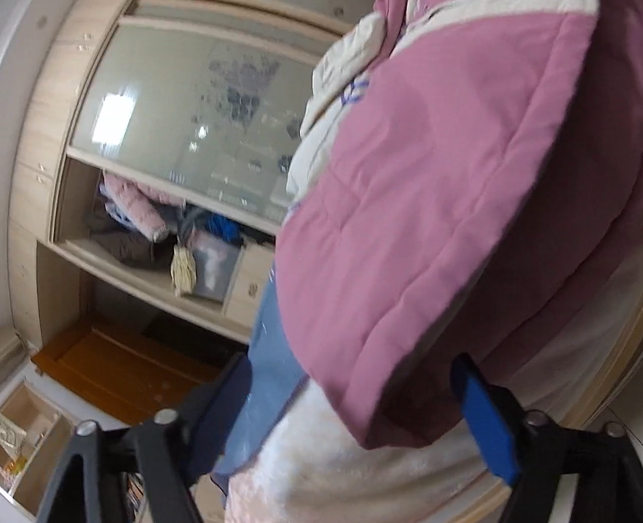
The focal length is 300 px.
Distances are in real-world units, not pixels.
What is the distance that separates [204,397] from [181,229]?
1.568 m

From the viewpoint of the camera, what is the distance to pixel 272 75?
3.885ft

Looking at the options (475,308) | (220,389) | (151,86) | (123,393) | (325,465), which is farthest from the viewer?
(123,393)

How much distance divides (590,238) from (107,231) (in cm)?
200.6

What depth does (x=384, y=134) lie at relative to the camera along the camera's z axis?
19.5 centimetres

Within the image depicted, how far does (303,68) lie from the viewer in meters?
1.177

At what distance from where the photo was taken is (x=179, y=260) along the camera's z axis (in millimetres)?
1451

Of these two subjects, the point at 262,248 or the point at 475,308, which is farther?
the point at 262,248

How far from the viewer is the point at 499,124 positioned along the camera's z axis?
10.4 centimetres

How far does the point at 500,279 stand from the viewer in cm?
10.6

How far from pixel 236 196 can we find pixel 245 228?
0.530ft

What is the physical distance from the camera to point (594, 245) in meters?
0.093

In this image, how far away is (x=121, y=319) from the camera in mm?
2336

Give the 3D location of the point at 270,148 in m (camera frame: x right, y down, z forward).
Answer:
(-0.235, -0.505, 1.284)

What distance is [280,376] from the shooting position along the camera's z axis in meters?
0.275

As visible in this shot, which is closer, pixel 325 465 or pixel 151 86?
pixel 325 465

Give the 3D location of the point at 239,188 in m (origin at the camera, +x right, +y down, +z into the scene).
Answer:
(-0.375, -0.331, 1.326)

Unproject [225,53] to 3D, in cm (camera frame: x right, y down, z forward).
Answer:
(-47.2, -97.3, 113.6)

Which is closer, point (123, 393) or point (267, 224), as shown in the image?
point (267, 224)

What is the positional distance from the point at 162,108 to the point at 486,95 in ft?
5.019

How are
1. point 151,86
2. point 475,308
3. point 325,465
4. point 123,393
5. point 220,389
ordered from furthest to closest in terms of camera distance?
point 123,393 → point 151,86 → point 325,465 → point 475,308 → point 220,389

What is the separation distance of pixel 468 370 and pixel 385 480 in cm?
12.3

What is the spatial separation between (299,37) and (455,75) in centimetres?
140.3
